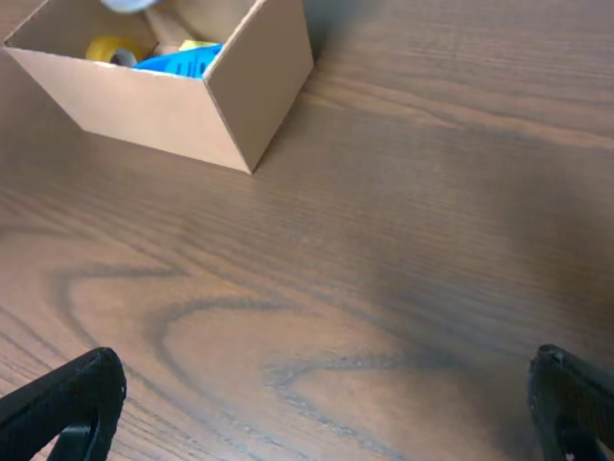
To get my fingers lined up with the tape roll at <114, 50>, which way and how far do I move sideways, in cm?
Left: 19.5 cm
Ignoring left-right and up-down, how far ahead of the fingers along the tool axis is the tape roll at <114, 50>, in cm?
Roughly 34.3 cm
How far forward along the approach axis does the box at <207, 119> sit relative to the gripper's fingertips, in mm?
Roughly 227 mm
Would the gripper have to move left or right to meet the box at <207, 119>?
Left
